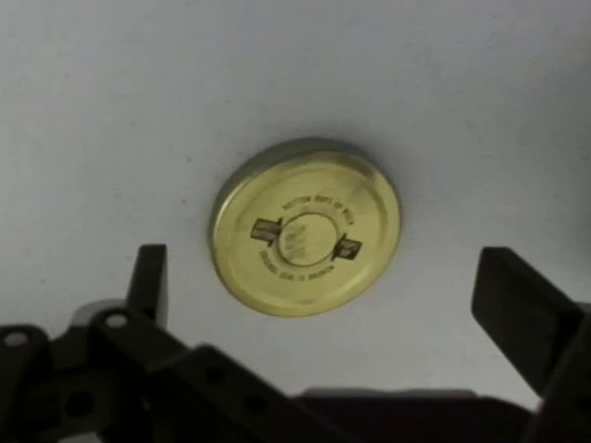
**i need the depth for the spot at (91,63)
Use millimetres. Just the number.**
159

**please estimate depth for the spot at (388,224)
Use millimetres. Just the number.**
204

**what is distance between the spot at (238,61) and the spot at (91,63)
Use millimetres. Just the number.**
44

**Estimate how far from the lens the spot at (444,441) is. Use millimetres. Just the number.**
91

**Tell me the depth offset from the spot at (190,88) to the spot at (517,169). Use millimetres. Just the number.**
48

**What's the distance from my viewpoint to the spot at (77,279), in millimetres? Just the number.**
192

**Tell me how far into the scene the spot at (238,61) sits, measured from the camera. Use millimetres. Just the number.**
171

